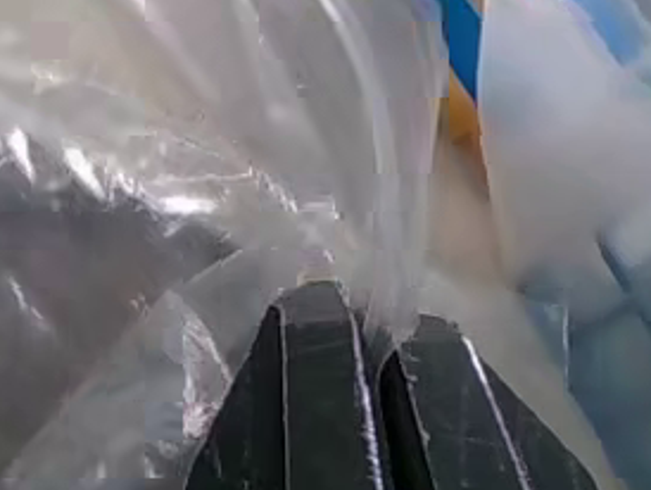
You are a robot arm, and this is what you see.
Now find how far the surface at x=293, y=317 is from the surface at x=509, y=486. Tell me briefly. Somewhere around 3 centimetres.
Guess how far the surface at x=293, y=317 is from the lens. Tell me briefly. It's roughly 9 centimetres from the lens.
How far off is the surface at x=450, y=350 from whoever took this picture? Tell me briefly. Maybe 8 centimetres.
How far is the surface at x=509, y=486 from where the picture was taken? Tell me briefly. Looks like 7 centimetres.
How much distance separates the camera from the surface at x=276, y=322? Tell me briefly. 9 centimetres, roughly.
